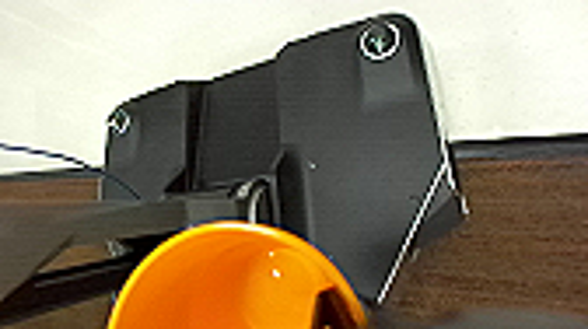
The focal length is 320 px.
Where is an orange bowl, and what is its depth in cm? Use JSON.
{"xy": [232, 281], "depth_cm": 16.1}
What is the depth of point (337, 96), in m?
0.472
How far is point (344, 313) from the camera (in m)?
0.119
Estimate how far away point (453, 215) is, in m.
0.427
